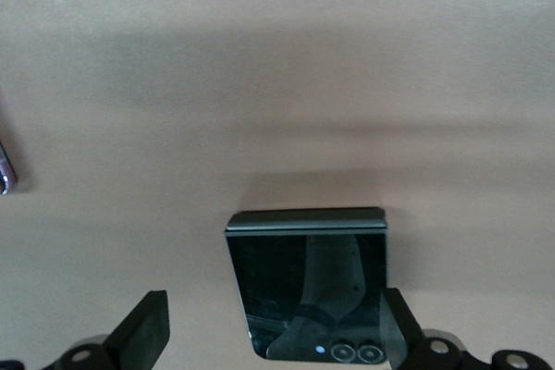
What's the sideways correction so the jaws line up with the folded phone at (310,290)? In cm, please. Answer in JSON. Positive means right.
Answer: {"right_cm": 1.6}
